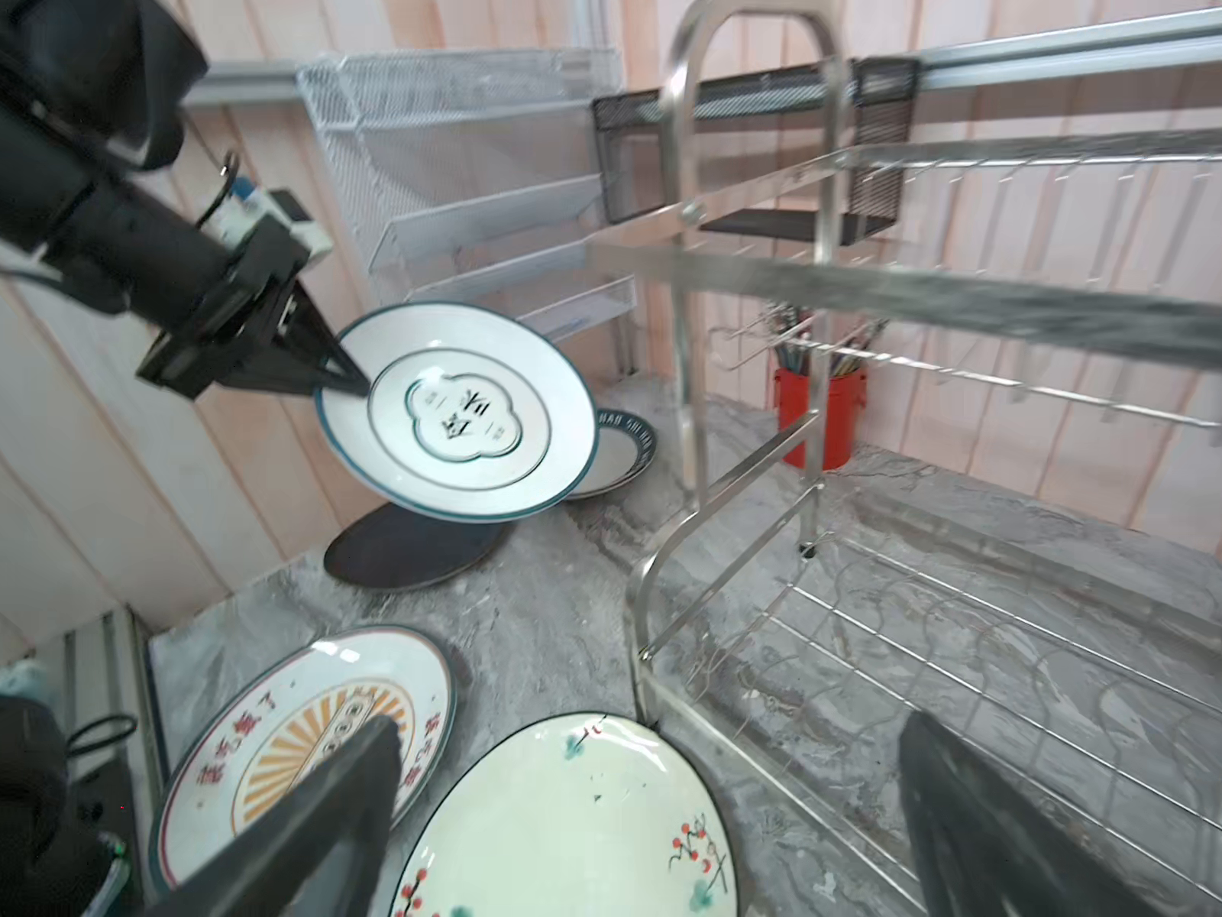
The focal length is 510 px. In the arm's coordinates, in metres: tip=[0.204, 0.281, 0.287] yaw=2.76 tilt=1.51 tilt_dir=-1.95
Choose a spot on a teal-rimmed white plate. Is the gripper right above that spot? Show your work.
Teal-rimmed white plate: pixel (458, 413)
Going straight down, the gripper lands: below the image
Gap right in the image: about -0.147 m
Gap up in the image: about 0.294 m
Image right, in the arm's axes = (cos(yaw), sin(yaw)) = (cos(2.76), sin(2.76)) = (-0.928, 0.372)
Image up, in the arm's axes = (-sin(yaw), cos(yaw)) = (-0.372, -0.928)
Move = gap right * image right + gap up * image up = -0.147 * (-0.928, 0.372) + 0.294 * (-0.372, -0.928) = (0.027, -0.328) m
Goal = tip + move = (0.204, 0.281) + (0.027, -0.328) = (0.231, -0.047) m
Distance to move = sqrt(0.027^2 + (-0.328)^2) = 0.329 m
Lined up (within 0.02 m)? 0.329 >= 0.02, so no
